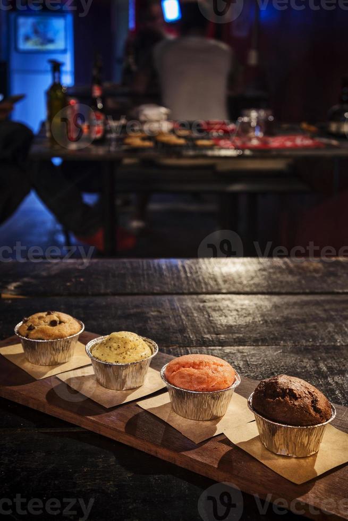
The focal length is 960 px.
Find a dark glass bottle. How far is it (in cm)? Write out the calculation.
Location: (98, 103)
Opposite edges: (96, 53), (98, 144)
Size in pixels = √((98 - 96)² + (144 - 53)²) = 91 px
True size ≈ 25.5 cm
Distance = focal length × true size / size in pixels = 960 × 25.5 / 91 = 269.0 cm
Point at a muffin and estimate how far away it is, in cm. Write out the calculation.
Location: (290, 416)
Opposite edges: (260, 381), (319, 448)
Size in pixels = √((319 - 260)² + (448 - 381)²) = 89 px
True size ≈ 7.5 cm
Distance = focal length × true size / size in pixels = 960 × 7.5 / 89 = 80.9 cm
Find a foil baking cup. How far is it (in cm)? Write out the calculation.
Location: (290, 435)
Opposite edges: (257, 427), (321, 441)
Size in pixels = √((321 - 257)² + (441 - 427)²) = 66 px
True size ≈ 5.4 cm
Distance = focal length × true size / size in pixels = 960 × 5.4 / 66 = 78.5 cm
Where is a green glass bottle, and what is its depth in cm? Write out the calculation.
Location: (56, 106)
Opposite edges: (54, 59), (56, 143)
Size in pixels = √((56 - 54)² + (143 - 59)²) = 84 px
True size ≈ 22.2 cm
Distance = focal length × true size / size in pixels = 960 × 22.2 / 84 = 253.7 cm
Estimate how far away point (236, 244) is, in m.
3.117
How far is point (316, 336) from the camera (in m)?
1.079
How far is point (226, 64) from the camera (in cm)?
356.7
